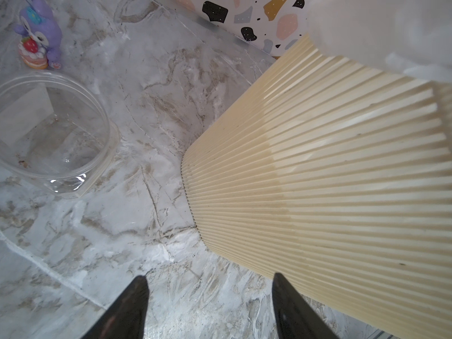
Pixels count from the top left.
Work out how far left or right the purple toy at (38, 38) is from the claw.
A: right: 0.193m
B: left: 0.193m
B
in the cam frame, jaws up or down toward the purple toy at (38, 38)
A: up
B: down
A
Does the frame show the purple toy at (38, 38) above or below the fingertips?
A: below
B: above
B
